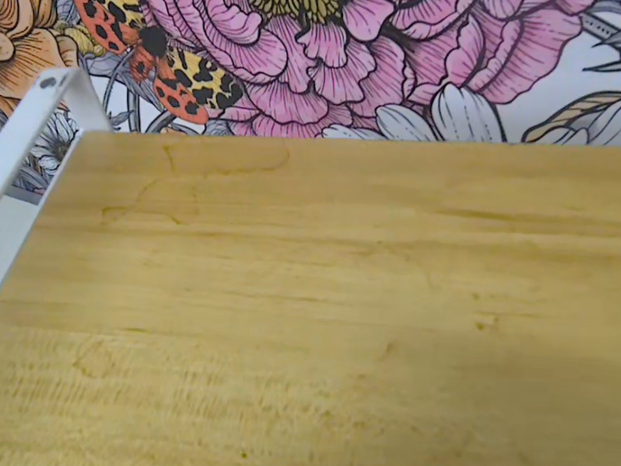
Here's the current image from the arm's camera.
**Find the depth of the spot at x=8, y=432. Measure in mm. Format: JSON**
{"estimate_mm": 128}

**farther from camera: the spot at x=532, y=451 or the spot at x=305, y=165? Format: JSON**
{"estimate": "spot at x=305, y=165"}

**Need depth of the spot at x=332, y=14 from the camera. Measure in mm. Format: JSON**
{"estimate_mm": 380}

